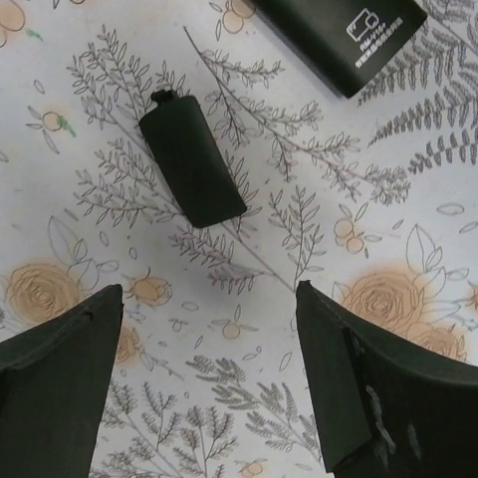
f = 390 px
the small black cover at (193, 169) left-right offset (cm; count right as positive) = -0.7
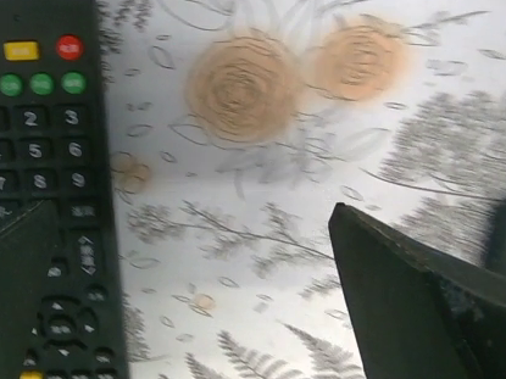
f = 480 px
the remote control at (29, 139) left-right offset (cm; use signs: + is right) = -5.3
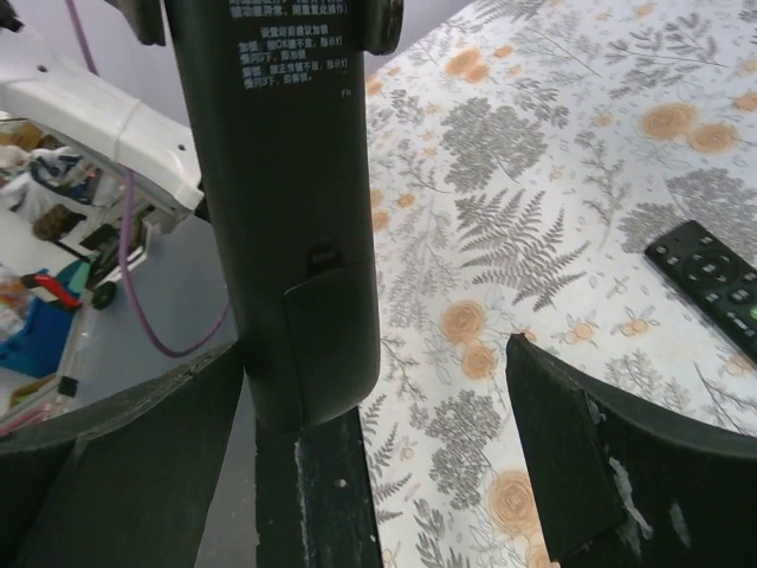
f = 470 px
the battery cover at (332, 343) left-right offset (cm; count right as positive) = -1.2
